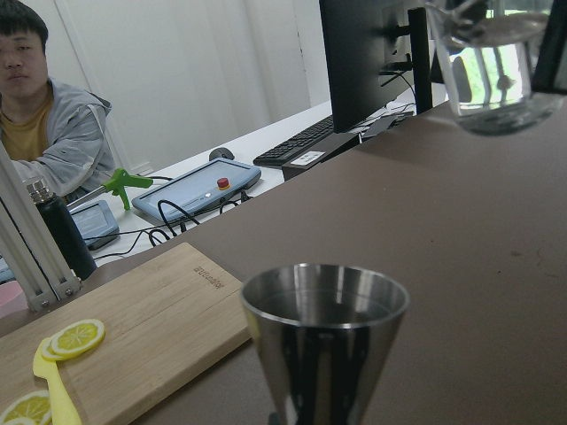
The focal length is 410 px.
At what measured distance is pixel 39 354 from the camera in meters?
0.458

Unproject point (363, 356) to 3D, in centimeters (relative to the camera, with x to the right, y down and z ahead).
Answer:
(1.9, 3.5, 10.1)

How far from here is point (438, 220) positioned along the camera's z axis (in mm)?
576

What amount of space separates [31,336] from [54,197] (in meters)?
0.325

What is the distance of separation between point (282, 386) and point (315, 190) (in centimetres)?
64.1

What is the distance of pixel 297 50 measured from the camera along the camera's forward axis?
7.462 feet

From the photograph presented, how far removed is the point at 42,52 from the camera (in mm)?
1165

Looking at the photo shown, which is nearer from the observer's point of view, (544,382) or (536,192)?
(544,382)

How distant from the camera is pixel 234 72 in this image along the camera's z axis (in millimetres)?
2643

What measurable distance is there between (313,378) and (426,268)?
1.385 feet

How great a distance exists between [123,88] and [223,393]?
2.374 meters

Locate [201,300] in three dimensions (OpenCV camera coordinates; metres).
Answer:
(-0.100, 0.104, 0.499)

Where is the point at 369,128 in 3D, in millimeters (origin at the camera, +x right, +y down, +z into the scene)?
(236, -237, 1134)

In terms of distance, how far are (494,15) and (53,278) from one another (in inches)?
23.70

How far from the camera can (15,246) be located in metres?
0.533

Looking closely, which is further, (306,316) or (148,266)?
(148,266)

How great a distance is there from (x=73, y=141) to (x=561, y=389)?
49.80 inches

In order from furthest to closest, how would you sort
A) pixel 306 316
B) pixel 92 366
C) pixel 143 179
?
pixel 143 179
pixel 92 366
pixel 306 316

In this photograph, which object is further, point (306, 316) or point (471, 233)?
point (471, 233)

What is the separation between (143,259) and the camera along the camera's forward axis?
0.640 metres

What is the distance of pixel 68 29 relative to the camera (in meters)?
2.157

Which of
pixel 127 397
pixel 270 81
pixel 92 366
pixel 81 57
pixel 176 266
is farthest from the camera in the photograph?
pixel 270 81

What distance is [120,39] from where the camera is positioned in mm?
2323
